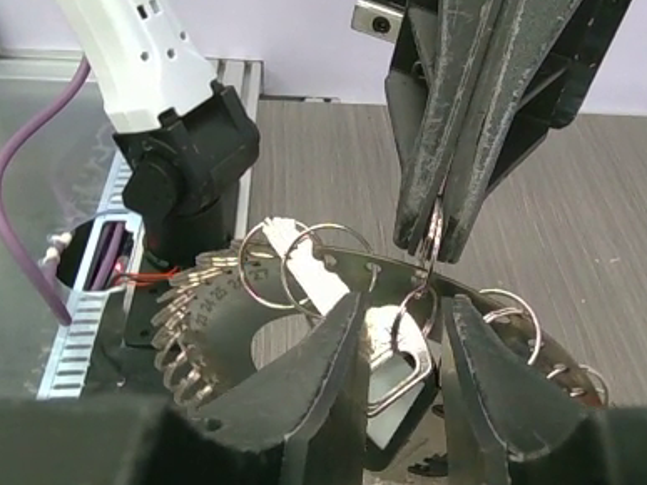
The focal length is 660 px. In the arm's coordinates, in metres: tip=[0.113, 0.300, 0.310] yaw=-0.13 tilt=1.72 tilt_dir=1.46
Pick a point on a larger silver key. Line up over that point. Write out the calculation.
Larger silver key: pixel (398, 370)
Where the gripper would land: (404, 311)
Error right in the picture ≈ -0.001 m
Error up in the picture ≈ -0.011 m
Picture right, in the arm's axes = (cos(yaw), sin(yaw)) = (cos(-0.13), sin(-0.13)) = (0.992, -0.130)
Picture up, in the arm's axes = (-sin(yaw), cos(yaw)) = (0.130, 0.992)
Move = error right × picture right + error up × picture up = -0.001 × (0.992, -0.130) + (-0.011) × (0.130, 0.992) = (-0.002, -0.011) m
Goal = tip + move = (0.113, 0.300) + (-0.002, -0.011) = (0.111, 0.289) m
Distance to move = √((-0.002)² + (-0.011)²) = 0.011 m
Lined up before moving (within 0.02 m)? 0.011 < 0.02, so yes
